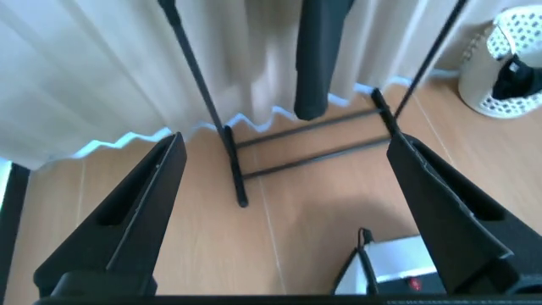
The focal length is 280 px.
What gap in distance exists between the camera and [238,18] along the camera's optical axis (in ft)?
2.72

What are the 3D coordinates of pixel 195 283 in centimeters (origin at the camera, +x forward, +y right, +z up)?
(105.8, -27.7, -50.0)

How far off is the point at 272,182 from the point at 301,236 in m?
0.26

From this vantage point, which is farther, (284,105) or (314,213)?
(284,105)

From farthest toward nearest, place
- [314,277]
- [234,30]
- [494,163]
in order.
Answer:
[494,163] → [314,277] → [234,30]

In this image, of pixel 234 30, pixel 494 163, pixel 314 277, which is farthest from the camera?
pixel 494 163

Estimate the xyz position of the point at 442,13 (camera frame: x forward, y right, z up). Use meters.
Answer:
(1.058, 0.673, 0.535)

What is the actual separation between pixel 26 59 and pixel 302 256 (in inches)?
45.02

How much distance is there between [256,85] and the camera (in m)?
1.10

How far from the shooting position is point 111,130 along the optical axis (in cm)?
127.6

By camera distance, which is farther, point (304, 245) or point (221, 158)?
point (221, 158)

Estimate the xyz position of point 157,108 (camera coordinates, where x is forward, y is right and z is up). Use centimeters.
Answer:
(113.9, -45.4, 18.5)

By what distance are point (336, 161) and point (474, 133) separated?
646 mm

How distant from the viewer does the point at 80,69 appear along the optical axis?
3.046 feet

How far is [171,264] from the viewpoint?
1097 mm

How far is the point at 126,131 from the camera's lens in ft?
4.34

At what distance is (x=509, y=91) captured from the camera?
1.02 m

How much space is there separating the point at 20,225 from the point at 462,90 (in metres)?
2.12

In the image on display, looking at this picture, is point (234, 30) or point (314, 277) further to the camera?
point (314, 277)

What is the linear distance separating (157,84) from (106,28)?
270mm

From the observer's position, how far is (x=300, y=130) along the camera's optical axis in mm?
1332

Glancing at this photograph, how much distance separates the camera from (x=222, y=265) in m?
1.08

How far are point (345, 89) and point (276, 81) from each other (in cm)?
33.3
